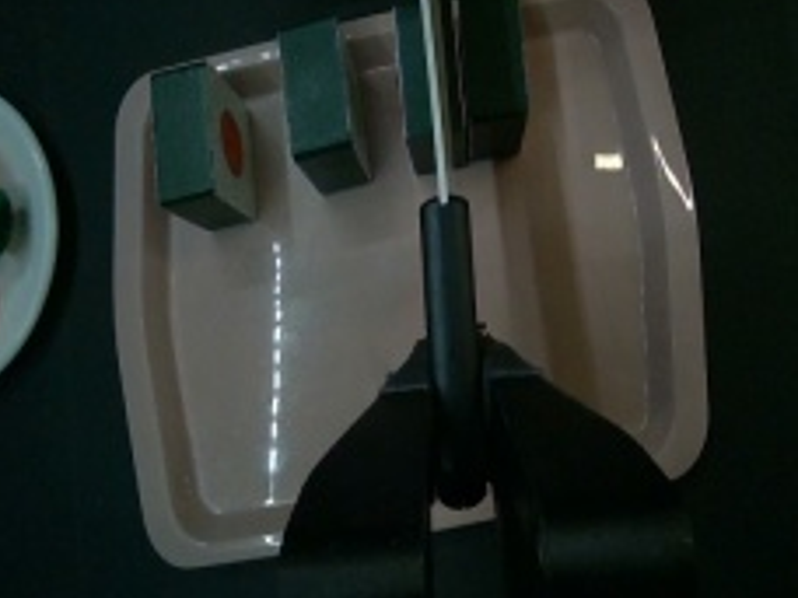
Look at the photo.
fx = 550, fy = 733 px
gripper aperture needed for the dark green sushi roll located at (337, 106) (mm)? Just about 24 mm.
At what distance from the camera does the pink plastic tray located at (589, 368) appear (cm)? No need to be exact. Looks like 21 cm.
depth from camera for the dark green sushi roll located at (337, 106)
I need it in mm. Close to 186 mm.
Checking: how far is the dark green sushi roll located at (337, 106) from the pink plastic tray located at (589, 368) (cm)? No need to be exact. About 12 cm.
